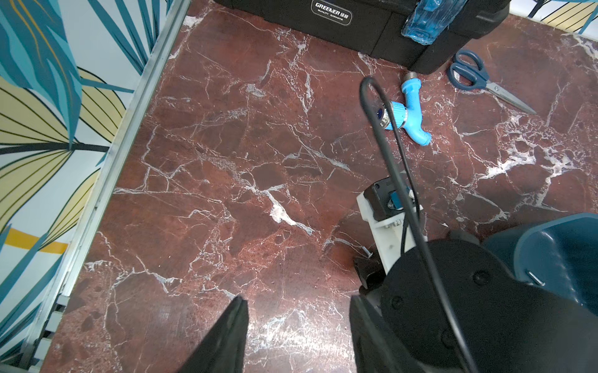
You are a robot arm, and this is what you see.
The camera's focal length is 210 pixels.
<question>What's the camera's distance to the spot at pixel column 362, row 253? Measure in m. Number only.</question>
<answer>0.297</answer>
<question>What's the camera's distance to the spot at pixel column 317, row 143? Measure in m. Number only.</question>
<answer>0.319</answer>
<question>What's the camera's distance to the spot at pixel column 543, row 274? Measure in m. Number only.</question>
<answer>0.312</answer>
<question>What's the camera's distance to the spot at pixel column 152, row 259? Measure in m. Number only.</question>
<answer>0.271</answer>
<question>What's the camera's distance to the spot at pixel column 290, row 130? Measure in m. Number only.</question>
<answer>0.319</answer>
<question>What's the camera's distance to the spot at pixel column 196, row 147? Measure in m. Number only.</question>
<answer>0.302</answer>
